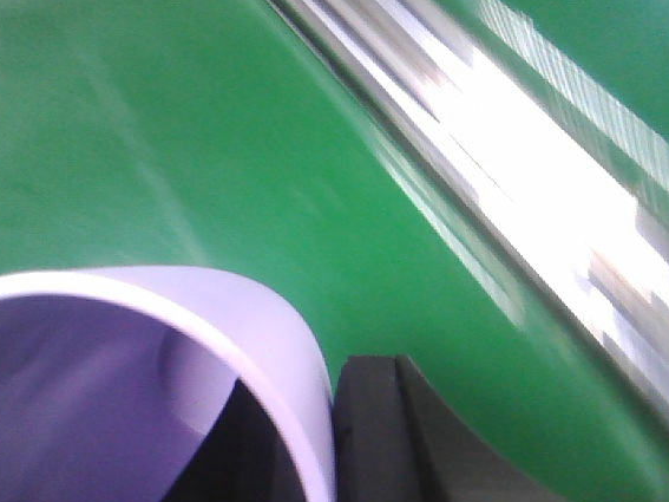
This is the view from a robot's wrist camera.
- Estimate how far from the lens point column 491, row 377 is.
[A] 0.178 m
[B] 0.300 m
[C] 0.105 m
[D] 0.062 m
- B
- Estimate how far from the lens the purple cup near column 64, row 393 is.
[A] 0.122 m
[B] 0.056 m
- A
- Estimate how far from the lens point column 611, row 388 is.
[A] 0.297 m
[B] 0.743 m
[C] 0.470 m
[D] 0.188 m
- A
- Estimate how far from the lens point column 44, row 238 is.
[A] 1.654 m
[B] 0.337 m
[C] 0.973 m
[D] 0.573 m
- B
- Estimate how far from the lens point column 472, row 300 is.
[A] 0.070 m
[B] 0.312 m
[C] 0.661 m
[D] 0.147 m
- B
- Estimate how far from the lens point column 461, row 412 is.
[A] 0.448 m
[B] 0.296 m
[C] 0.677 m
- B
